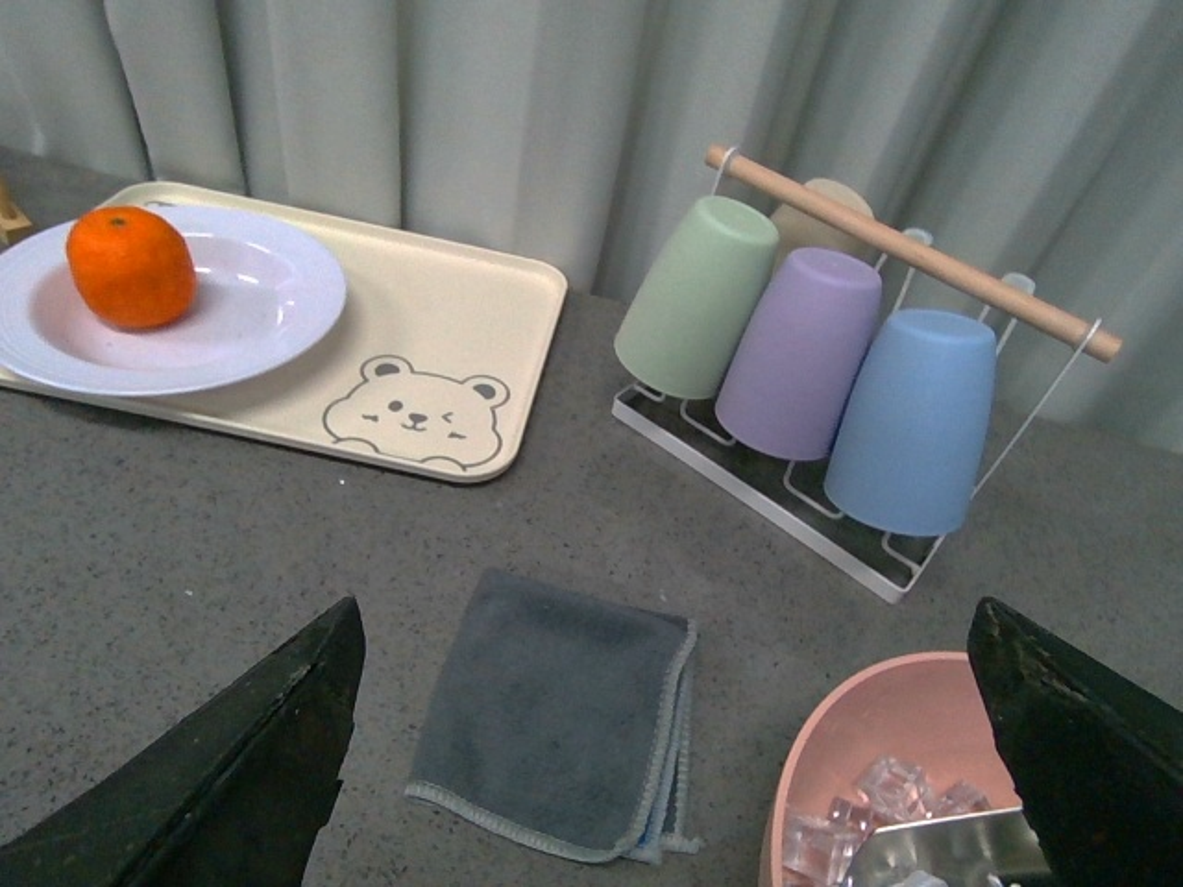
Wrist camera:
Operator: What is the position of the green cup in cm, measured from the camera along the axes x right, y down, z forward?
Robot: (6.0, -8.8, 42.4)
